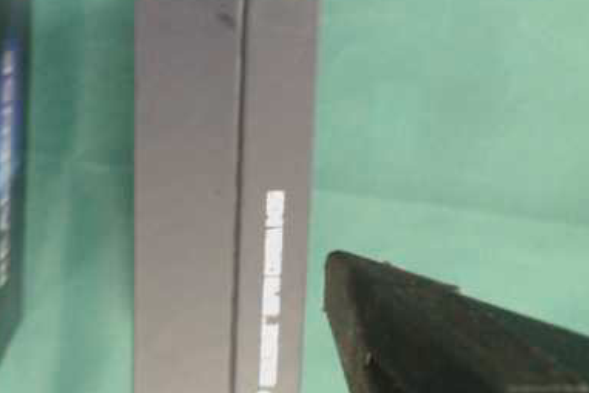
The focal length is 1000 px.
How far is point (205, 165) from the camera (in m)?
0.30
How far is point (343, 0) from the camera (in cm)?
36.7
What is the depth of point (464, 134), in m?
0.38
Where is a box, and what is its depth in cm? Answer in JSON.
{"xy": [225, 53], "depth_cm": 28.8}
